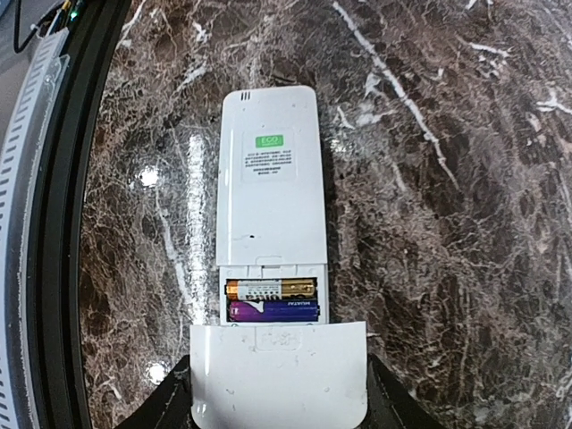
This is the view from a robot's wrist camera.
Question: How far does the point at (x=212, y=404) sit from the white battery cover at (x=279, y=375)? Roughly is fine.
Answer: 23mm

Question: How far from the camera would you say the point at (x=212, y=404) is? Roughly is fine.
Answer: 79mm

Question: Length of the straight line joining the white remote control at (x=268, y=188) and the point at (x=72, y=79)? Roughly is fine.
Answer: 223mm

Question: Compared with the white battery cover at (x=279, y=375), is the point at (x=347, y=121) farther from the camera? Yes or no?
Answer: yes

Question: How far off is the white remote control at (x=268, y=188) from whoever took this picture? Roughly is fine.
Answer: 152mm

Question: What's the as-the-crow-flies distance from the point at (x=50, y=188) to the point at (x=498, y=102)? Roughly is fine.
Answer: 339mm

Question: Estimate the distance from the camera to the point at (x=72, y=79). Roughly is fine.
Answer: 217mm

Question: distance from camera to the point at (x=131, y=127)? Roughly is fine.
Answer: 193mm

